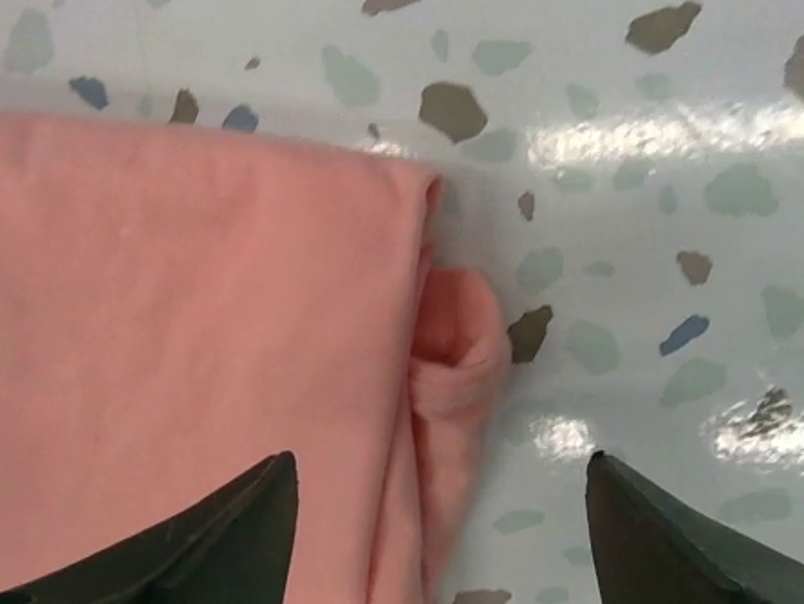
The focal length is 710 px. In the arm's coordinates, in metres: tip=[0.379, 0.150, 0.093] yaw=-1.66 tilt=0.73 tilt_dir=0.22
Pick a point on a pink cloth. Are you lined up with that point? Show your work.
Pink cloth: at (112, 313)
Spot straight below the gripper: (507, 398)
Error right in the image: about -0.116 m
Error up in the image: about 0.026 m
Image right, in the arm's axes = (cos(yaw), sin(yaw)) = (cos(-1.66), sin(-1.66)) = (-0.089, -0.996)
Image up, in the arm's axes = (-sin(yaw), cos(yaw)) = (0.996, -0.089)
Move = error right * image right + error up * image up = -0.116 * (-0.089, -0.996) + 0.026 * (0.996, -0.089) = (0.036, 0.113) m
New position = tip + move = (0.379, 0.150) + (0.036, 0.113) = (0.415, 0.263) m
Length of the move = sqrt(0.036^2 + 0.113^2) = 0.119 m
Lined up (within 0.02 m)? 0.119 >= 0.02, so no
